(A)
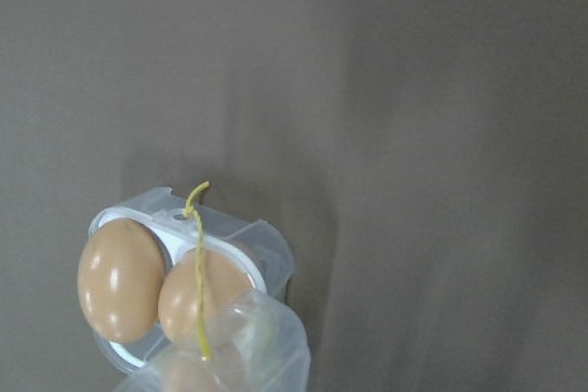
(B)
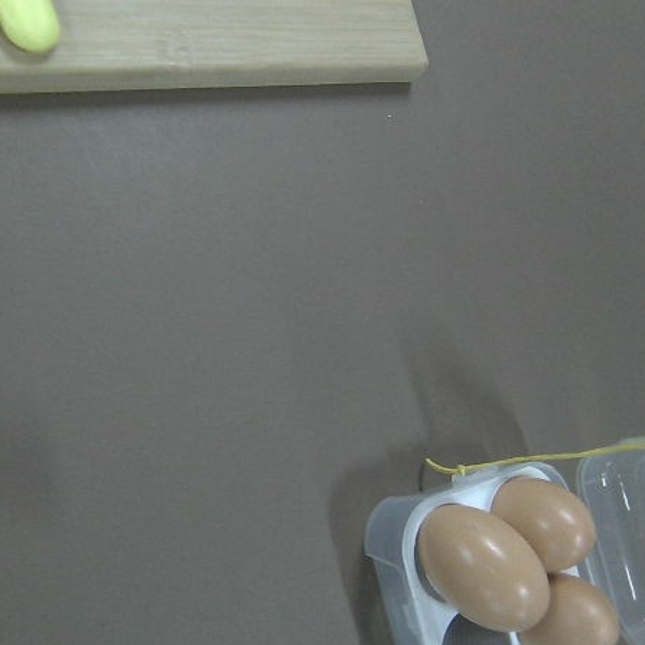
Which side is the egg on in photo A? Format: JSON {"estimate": "left"}
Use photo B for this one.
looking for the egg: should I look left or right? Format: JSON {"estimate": "right"}
